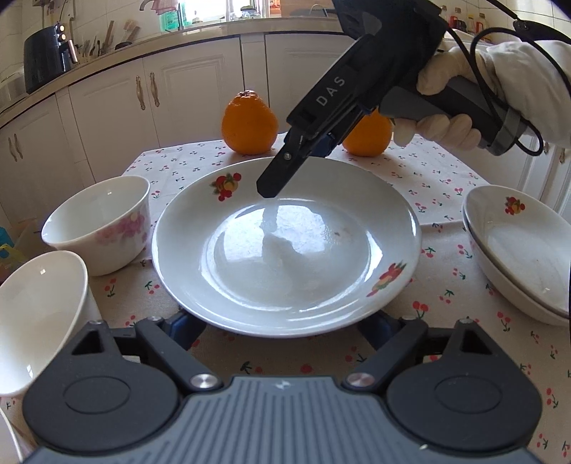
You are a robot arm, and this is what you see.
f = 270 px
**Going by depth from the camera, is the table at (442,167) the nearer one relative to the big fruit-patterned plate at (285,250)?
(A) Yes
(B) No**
B

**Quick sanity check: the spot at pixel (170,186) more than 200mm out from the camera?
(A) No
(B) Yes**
B

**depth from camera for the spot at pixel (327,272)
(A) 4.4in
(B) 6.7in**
B

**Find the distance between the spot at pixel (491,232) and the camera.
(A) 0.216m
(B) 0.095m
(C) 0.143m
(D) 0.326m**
A

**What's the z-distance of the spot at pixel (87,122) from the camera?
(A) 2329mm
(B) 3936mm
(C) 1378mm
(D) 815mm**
D

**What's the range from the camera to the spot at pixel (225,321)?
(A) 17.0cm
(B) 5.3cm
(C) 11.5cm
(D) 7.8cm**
C

